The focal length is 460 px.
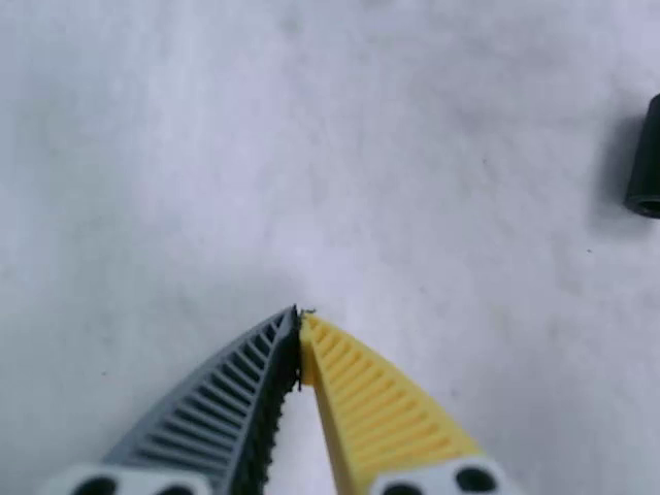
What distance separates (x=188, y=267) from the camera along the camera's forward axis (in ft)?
0.475

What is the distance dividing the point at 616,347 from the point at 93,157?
0.171 metres

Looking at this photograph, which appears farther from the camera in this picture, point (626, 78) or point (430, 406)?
point (626, 78)

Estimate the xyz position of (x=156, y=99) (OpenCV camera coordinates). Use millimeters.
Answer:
(-57, -49, 153)

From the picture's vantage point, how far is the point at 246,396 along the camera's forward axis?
0.095m

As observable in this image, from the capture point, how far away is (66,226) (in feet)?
0.486

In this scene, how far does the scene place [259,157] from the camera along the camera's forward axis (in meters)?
0.149

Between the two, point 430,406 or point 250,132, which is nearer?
point 430,406

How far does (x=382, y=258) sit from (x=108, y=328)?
8.6cm

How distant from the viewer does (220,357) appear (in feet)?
0.346

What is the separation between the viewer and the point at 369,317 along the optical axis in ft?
0.460

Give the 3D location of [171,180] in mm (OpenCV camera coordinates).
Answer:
(-51, -22, 149)

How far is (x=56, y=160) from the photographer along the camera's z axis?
0.151 metres

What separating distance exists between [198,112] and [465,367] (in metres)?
0.115

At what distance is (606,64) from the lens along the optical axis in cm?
14.7

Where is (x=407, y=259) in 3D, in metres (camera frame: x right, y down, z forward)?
(0.023, 0.003, 0.142)

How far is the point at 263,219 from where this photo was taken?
0.478ft

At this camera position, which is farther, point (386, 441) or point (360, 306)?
point (360, 306)

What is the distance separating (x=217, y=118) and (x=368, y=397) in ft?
0.334

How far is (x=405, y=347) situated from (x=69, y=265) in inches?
4.21

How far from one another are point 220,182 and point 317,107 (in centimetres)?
3.9
